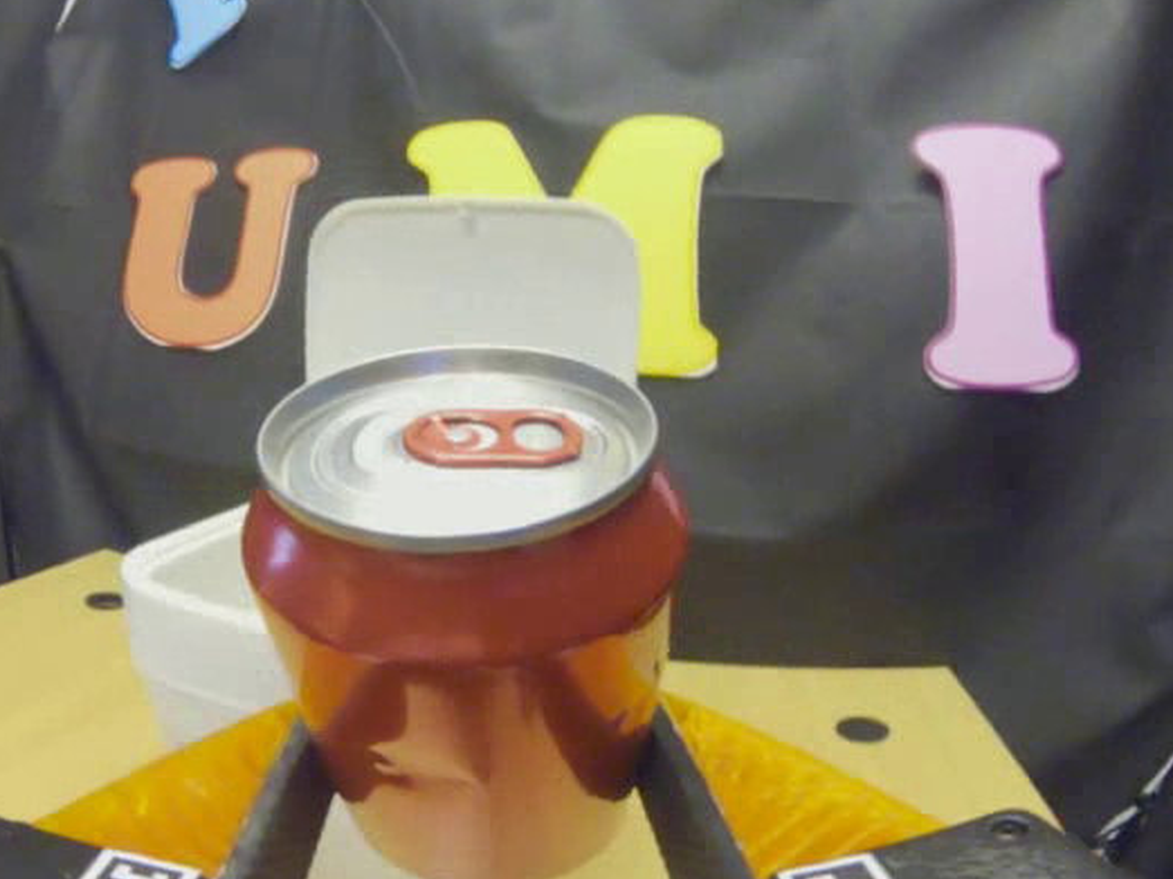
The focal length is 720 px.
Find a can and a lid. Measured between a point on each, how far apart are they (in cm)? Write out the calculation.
Can: pixel (464, 536), depth ≈ 8.0 cm
Lid: pixel (446, 450), depth ≈ 9.5 cm
Gap in the image plane ≈ 1.0 cm
Depth gap = 9.5 − 8.0 = 1.5 cm
Straight-line distance = √(gap in the image plane² + depth gap²) = √(1.0² + 1.5²) = 1.8 cm
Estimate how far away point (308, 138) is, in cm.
86.4
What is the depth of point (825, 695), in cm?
63.2
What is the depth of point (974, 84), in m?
0.558
